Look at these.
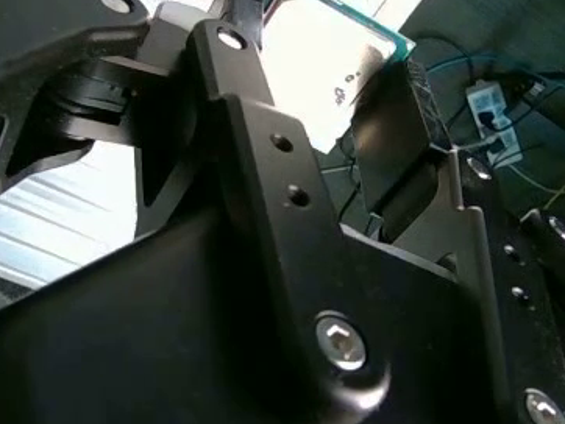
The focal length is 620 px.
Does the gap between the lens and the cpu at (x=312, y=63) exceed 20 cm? no
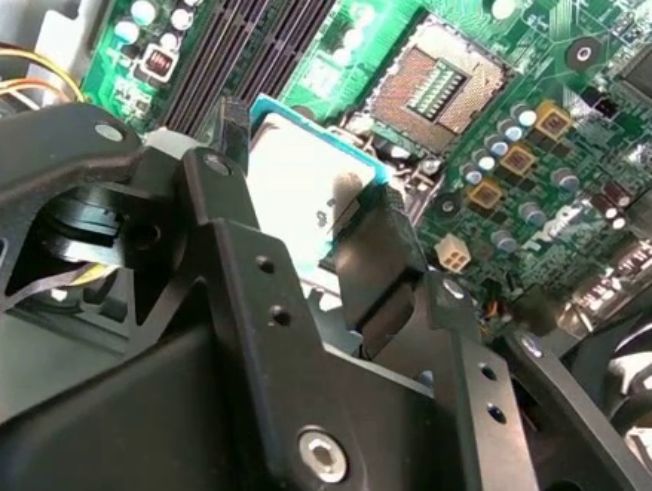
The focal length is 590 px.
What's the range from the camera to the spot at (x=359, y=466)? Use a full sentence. The spot at (x=359, y=466) appears at a camera distance of 6.8 cm.
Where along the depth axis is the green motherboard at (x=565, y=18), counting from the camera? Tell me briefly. The depth of the green motherboard at (x=565, y=18) is 22.0 cm.
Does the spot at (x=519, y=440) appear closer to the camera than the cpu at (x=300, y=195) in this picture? yes
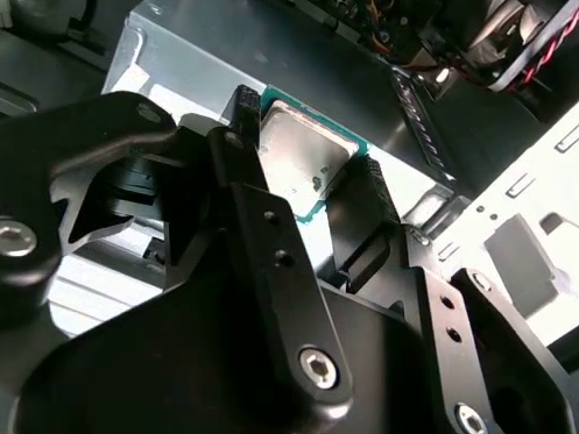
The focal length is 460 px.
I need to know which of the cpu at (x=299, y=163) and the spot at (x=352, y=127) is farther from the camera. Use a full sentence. Of the cpu at (x=299, y=163) and the spot at (x=352, y=127), the more distant from the viewpoint is the spot at (x=352, y=127).
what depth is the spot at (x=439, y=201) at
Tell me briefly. The camera depth at the spot at (x=439, y=201) is 19.2 cm.
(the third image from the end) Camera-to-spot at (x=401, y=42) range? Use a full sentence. Seen from the camera, the spot at (x=401, y=42) lies at a depth of 14.7 cm.
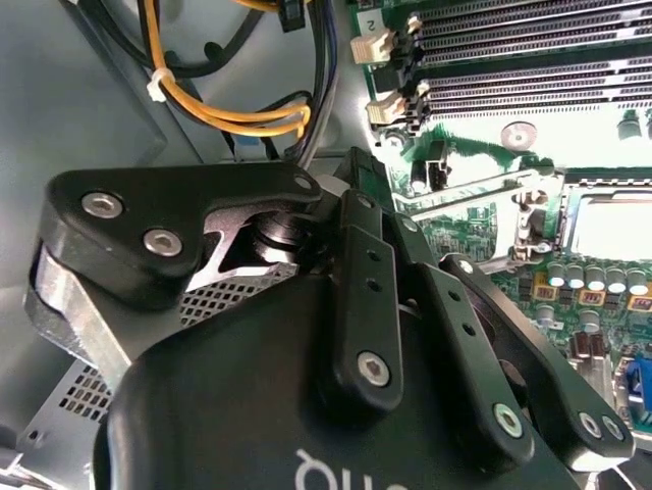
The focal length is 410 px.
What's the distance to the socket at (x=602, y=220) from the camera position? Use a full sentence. The distance from the camera to the socket at (x=602, y=220) is 14.3 cm.
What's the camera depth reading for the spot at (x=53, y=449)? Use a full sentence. The spot at (x=53, y=449) appears at a camera distance of 13.0 cm.
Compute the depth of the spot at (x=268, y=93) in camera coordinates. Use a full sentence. Along the camera's viewing axis, the spot at (x=268, y=93) is 17.1 cm out.
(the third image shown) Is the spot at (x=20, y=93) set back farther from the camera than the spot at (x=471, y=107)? no
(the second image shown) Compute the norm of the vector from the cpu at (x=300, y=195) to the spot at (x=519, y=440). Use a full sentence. The distance from the cpu at (x=300, y=195) to the spot at (x=519, y=440) is 8.6 cm.
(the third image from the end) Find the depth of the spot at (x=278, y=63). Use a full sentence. The camera sees the spot at (x=278, y=63) at a depth of 21.9 cm.
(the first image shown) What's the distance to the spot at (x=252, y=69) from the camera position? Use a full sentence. The camera sees the spot at (x=252, y=69) at a depth of 10.6 cm.
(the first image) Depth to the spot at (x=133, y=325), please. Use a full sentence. The spot at (x=133, y=325) lies at roughly 6.7 cm from the camera.
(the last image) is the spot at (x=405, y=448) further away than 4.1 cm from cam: yes
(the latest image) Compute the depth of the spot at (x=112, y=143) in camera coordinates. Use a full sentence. From where the picture was taken, the spot at (x=112, y=143) is about 17.0 cm away.
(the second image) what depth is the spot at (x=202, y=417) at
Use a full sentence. The camera is separated from the spot at (x=202, y=417) by 7.0 cm.
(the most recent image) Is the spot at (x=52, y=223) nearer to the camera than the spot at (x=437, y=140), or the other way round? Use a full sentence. Between the spot at (x=437, y=140) and the spot at (x=52, y=223), the one more in the foreground is the spot at (x=52, y=223).
